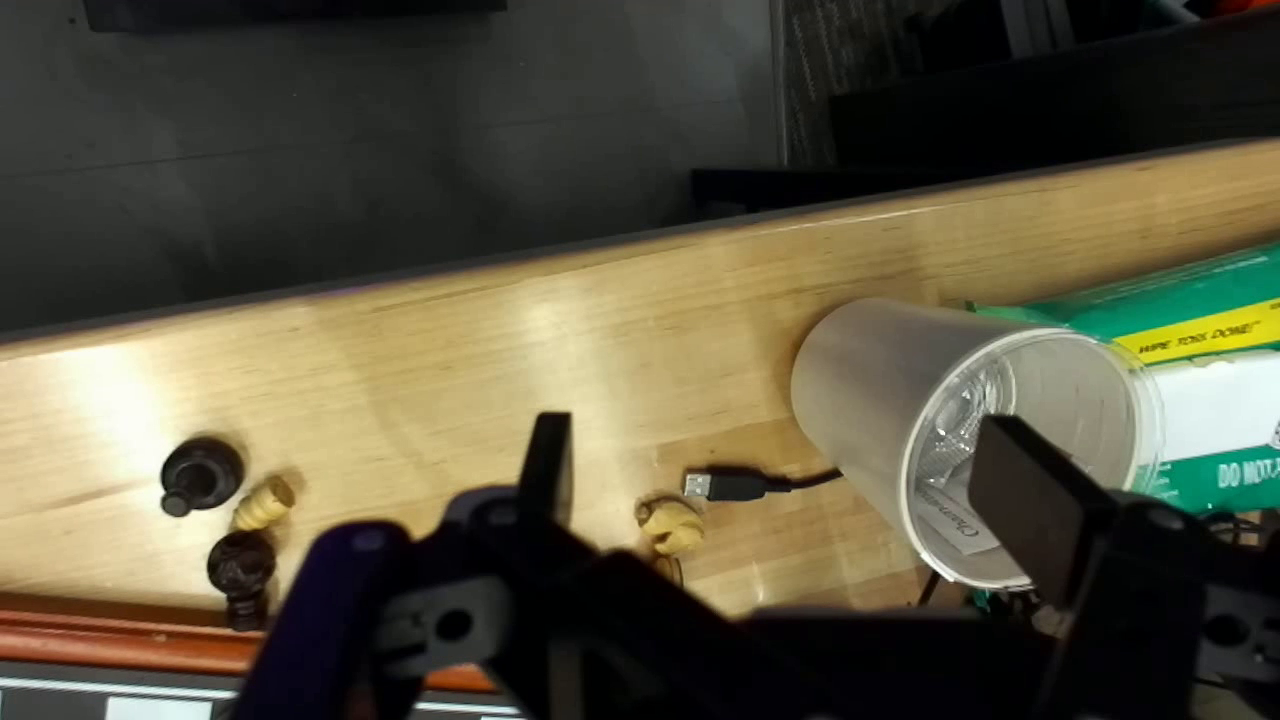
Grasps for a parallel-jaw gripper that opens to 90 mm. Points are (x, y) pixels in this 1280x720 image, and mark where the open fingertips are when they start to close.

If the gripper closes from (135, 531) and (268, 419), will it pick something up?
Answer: Yes

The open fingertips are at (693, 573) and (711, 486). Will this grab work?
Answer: No

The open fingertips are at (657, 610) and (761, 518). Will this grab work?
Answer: No

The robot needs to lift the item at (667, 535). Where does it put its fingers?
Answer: [[645, 491], [694, 552]]

